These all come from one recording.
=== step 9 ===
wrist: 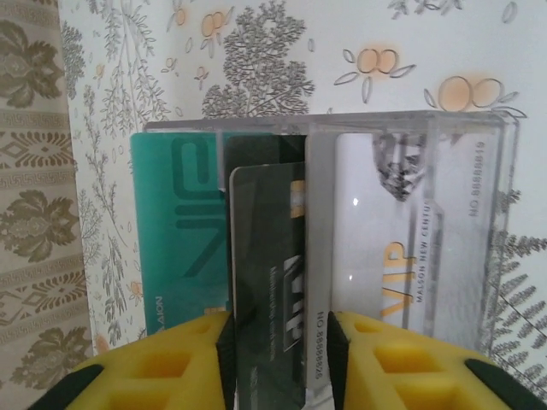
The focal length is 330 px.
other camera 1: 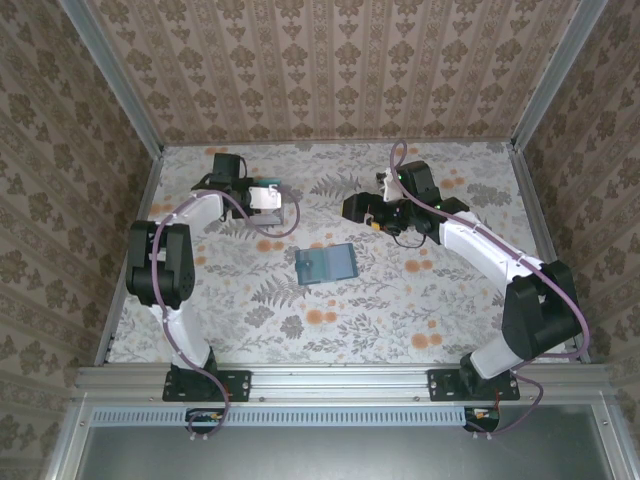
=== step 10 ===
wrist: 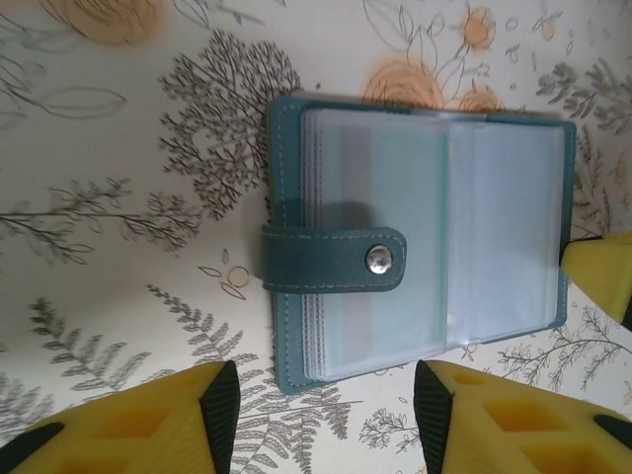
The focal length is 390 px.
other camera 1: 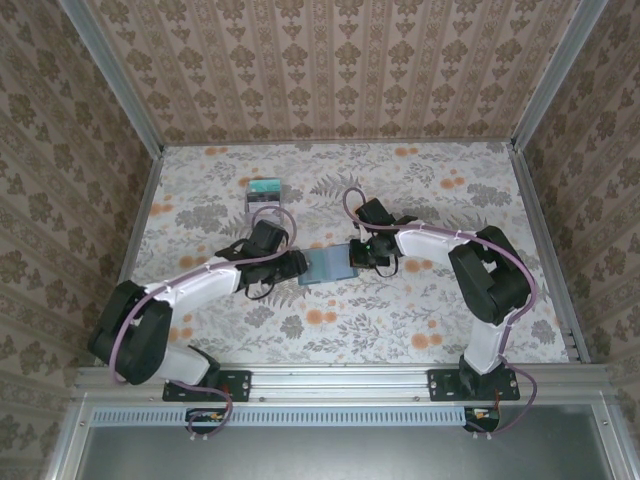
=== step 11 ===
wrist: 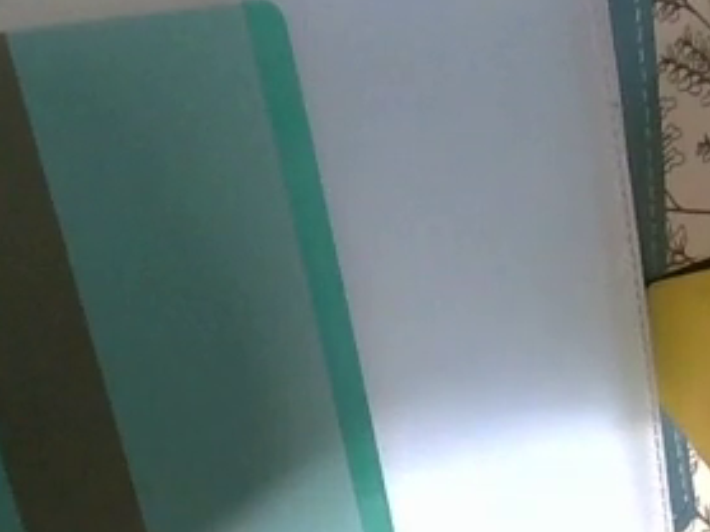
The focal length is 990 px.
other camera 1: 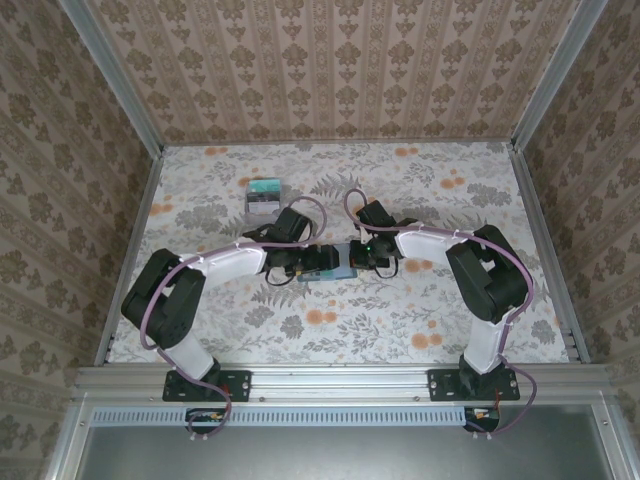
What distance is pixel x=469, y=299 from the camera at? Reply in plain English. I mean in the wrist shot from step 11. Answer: Relative to the camera, pixel x=469, y=299 sits at a depth of 13.3 cm.
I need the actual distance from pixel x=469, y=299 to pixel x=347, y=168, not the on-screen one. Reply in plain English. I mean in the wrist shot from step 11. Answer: The segment joining pixel x=469, y=299 and pixel x=347, y=168 has a length of 2.5 cm.
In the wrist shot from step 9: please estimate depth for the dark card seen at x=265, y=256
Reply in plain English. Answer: The scene depth at the dark card seen at x=265, y=256 is 9.2 cm.
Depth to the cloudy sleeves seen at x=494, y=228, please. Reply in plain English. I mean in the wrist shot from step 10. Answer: The cloudy sleeves seen at x=494, y=228 have a depth from the camera of 16.9 cm.
